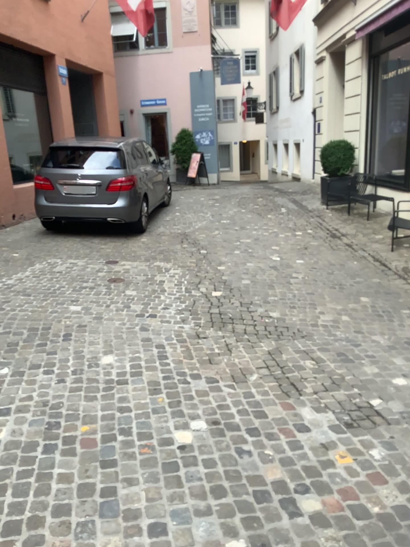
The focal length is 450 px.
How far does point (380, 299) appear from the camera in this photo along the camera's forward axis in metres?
4.86

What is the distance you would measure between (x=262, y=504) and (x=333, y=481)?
0.41m

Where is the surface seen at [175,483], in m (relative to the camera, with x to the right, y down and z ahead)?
(-0.14, 1.04, 2.16)

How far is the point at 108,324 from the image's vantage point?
3.95m

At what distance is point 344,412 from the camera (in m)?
2.81

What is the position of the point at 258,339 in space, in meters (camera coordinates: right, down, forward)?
(0.46, 0.62, 3.82)

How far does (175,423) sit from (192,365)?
0.74 m

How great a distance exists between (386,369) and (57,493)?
245 centimetres

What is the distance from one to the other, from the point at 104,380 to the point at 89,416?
0.42m

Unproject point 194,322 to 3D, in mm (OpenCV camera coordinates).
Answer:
(-89, 504, 4090)

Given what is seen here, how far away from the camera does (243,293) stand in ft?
16.0

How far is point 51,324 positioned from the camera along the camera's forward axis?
12.8 feet

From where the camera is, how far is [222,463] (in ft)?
7.60

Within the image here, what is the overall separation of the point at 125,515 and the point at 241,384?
131 cm

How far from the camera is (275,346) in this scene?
3.72 metres

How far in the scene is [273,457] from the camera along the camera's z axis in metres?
2.39

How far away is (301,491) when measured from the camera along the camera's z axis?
7.11 ft

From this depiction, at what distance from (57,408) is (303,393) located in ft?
5.20
